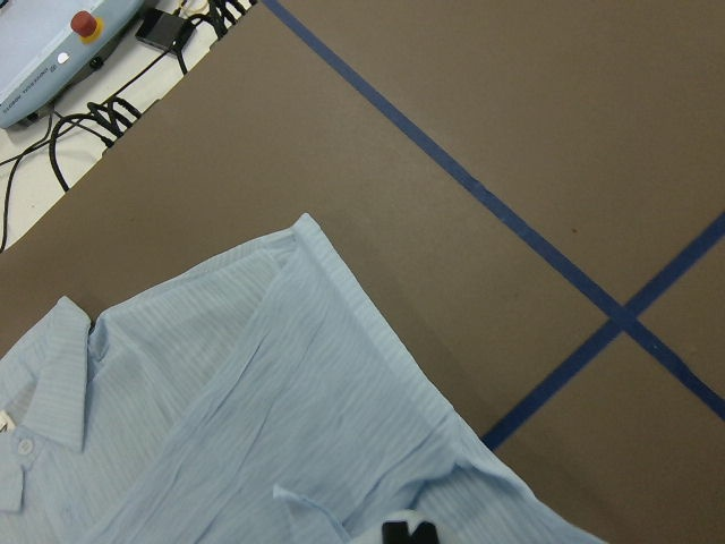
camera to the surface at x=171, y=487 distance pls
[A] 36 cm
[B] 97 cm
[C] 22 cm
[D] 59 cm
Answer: [A] 36 cm
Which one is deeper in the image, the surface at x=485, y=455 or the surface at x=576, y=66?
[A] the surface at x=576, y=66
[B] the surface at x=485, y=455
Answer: [A] the surface at x=576, y=66
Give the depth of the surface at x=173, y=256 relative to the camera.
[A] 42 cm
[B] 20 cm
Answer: [A] 42 cm
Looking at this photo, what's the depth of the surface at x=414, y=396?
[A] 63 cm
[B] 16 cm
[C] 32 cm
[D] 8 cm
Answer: [C] 32 cm
